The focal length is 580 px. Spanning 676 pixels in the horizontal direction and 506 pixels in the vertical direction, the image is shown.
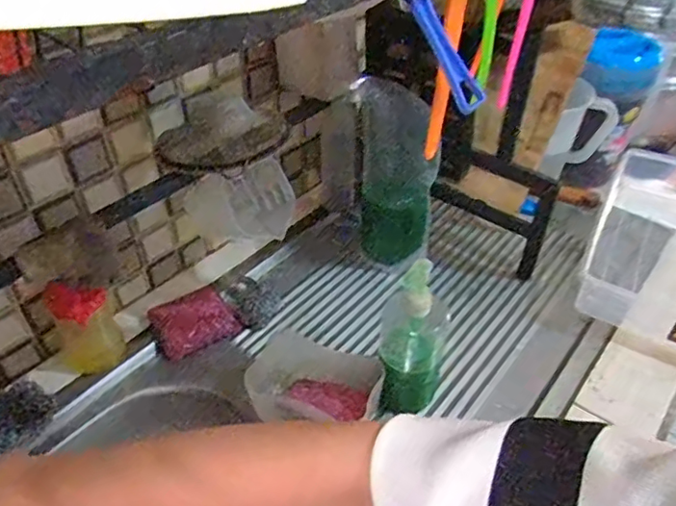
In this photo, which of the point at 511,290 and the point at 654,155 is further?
the point at 654,155

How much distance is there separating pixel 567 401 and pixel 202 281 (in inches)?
19.56

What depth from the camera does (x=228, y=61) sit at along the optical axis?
0.70 m

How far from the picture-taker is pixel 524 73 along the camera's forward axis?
67.9cm

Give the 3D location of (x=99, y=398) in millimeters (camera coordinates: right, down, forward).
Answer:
(-276, 169, 667)

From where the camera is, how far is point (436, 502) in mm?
281

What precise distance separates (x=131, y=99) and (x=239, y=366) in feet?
1.09

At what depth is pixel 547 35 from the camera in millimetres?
699

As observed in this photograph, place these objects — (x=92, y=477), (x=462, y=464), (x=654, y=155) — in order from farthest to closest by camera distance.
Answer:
(x=654, y=155) > (x=92, y=477) > (x=462, y=464)

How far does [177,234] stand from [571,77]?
559 millimetres

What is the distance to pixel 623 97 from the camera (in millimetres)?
918

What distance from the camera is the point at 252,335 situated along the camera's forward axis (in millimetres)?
762

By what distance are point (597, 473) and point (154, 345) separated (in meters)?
0.57

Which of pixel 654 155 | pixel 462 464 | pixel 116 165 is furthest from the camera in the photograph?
pixel 654 155

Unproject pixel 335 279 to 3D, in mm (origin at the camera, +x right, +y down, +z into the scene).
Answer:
(-4, 39, 842)

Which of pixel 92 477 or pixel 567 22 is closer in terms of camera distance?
pixel 92 477

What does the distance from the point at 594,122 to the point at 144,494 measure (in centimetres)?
78.2

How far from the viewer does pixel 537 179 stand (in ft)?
2.51

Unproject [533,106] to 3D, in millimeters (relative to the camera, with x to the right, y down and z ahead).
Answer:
(251, -189, 742)

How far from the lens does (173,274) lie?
80.0 centimetres

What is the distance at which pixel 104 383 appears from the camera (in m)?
0.68

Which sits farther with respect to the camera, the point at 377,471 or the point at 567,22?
the point at 567,22

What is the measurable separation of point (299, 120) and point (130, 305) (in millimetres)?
351
